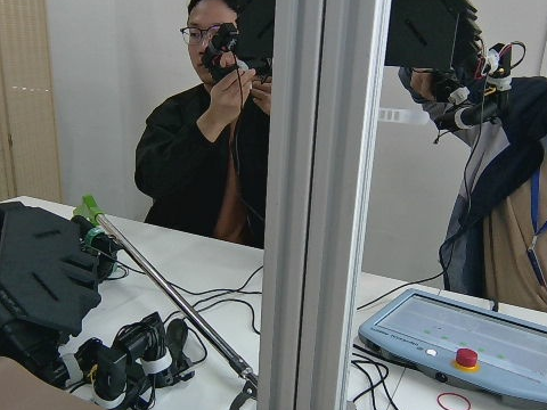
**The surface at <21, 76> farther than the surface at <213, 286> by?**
1.12m

